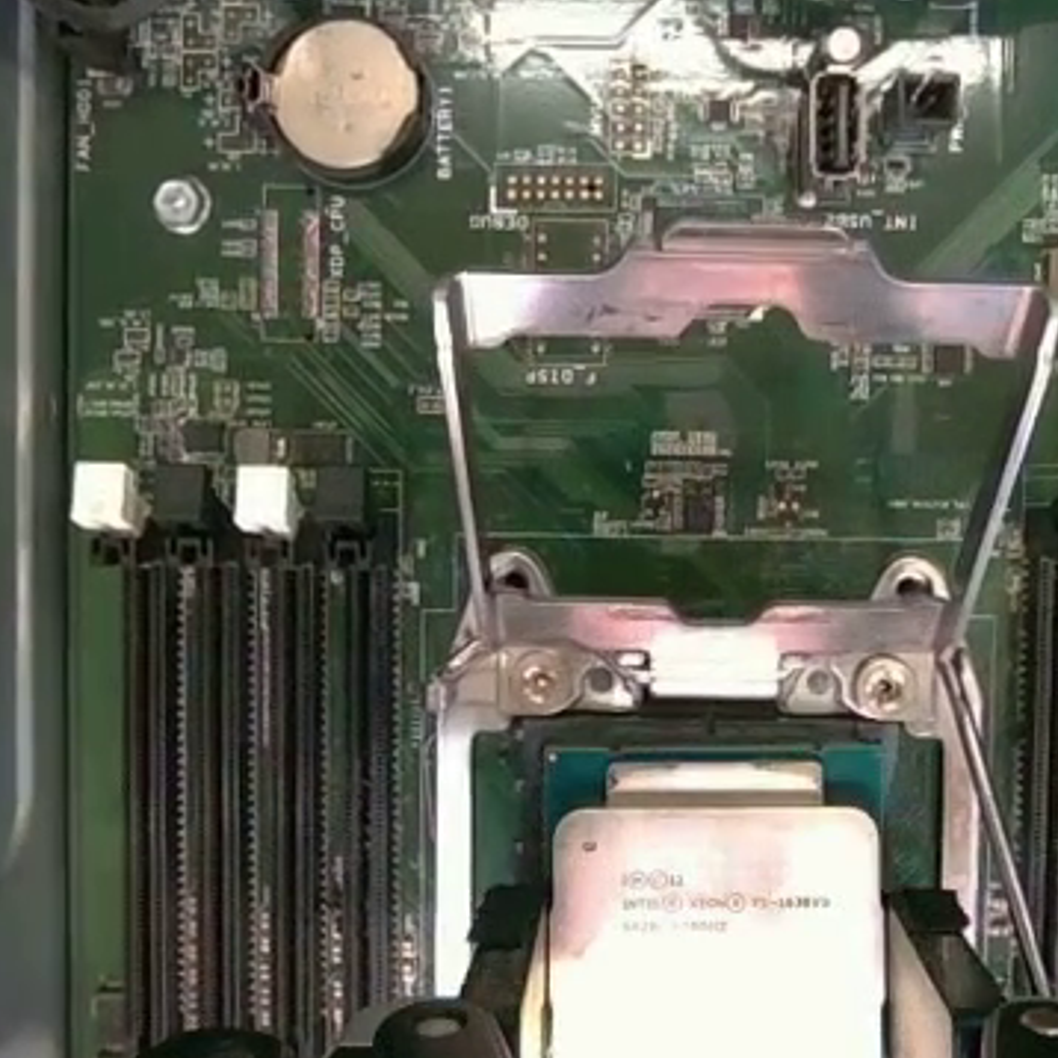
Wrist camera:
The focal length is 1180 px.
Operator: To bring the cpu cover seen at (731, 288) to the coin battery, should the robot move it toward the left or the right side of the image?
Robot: left
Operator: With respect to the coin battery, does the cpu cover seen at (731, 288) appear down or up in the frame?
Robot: down
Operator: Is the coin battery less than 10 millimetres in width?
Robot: no
